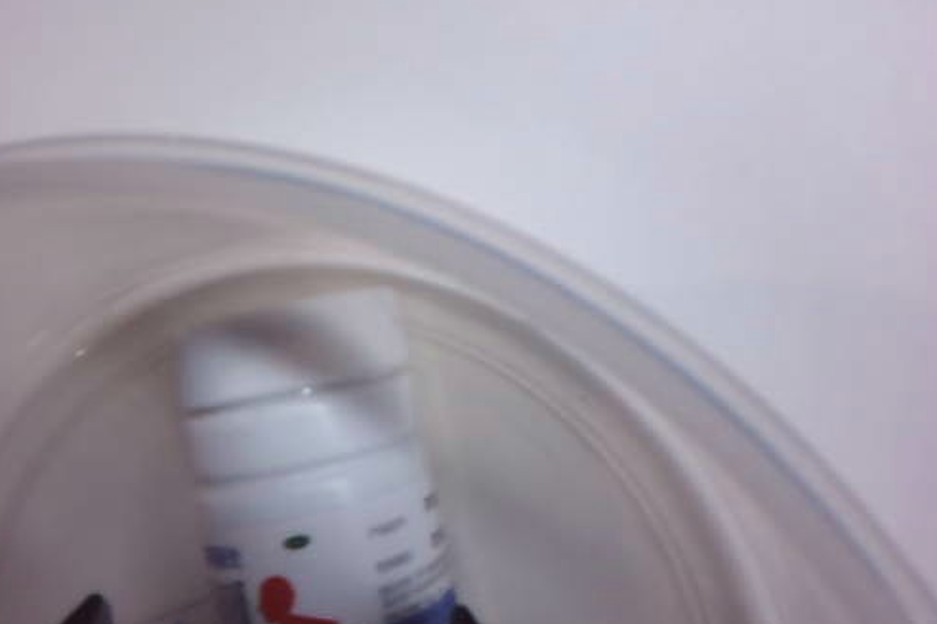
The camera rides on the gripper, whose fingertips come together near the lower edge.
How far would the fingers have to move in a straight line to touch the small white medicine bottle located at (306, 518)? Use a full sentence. The distance separating the small white medicine bottle located at (306, 518) from the fingertips is 1 centimeter.
